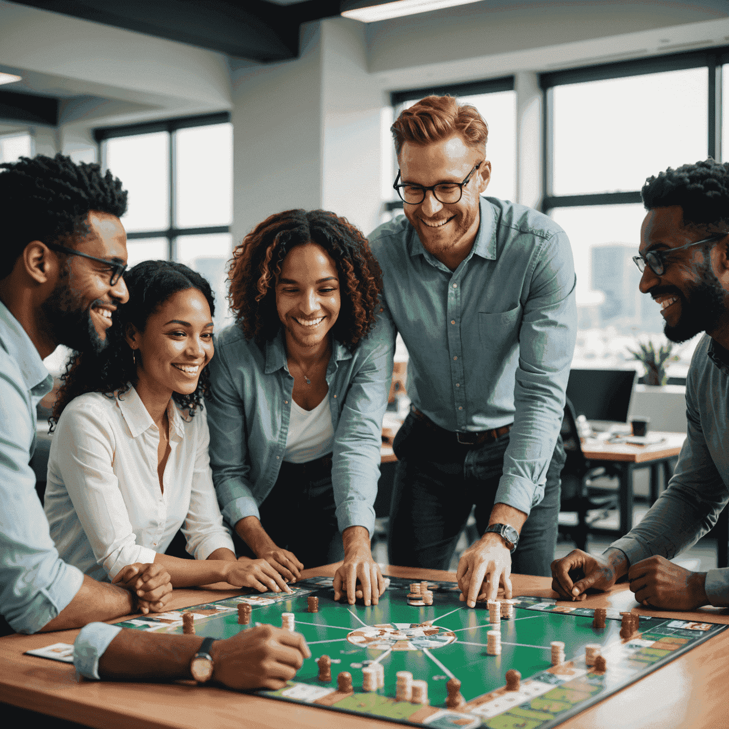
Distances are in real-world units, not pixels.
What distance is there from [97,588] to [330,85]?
5953 mm

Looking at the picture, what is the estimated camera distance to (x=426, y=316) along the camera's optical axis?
233 cm

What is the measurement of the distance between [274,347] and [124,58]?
18.2 ft

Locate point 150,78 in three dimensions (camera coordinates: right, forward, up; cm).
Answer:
(-175, 710, 234)

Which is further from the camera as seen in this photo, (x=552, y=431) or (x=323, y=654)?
(x=552, y=431)

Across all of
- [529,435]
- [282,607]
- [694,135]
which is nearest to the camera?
[282,607]

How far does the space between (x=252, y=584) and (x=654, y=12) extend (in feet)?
17.7

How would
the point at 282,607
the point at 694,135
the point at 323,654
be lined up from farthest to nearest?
1. the point at 694,135
2. the point at 282,607
3. the point at 323,654

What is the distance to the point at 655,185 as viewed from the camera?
1.86 m

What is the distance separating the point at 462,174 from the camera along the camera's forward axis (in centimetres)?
210

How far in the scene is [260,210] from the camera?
24.2ft

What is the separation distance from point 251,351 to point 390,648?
0.99 m

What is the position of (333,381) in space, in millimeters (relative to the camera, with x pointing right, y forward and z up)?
(-81, 2268, -45)

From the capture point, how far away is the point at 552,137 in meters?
7.11

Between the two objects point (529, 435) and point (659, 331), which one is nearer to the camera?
point (529, 435)

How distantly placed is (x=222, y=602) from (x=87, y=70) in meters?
5.95

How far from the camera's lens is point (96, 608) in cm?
162

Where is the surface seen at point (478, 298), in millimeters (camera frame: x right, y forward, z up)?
(299, 2279, 174)

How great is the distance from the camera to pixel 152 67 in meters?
7.11

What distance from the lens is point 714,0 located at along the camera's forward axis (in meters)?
5.65

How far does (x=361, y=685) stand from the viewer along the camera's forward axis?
1273 millimetres

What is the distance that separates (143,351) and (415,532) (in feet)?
2.85

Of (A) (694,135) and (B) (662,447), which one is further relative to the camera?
(A) (694,135)
